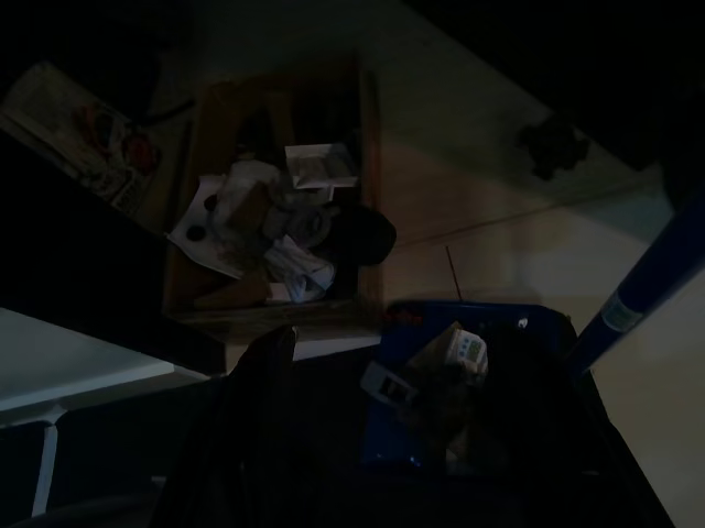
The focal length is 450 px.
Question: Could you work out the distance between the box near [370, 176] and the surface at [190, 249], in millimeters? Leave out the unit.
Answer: 298

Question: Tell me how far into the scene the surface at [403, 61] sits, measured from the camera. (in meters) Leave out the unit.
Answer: 0.96

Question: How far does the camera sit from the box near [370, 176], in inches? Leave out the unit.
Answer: 27

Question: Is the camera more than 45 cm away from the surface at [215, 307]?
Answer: yes

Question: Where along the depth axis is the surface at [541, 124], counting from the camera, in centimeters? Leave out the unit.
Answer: 79

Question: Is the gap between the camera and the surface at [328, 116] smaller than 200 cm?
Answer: yes

